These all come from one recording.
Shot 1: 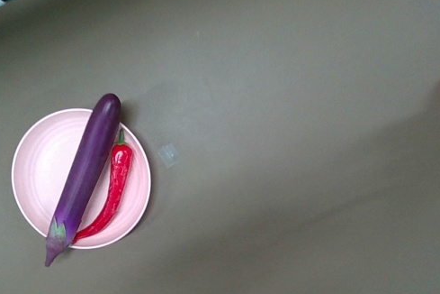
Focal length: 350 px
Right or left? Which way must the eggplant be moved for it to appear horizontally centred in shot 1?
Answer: Right
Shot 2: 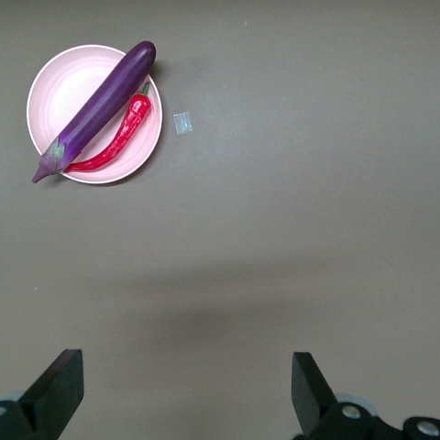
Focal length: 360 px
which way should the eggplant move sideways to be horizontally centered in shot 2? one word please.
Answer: Right
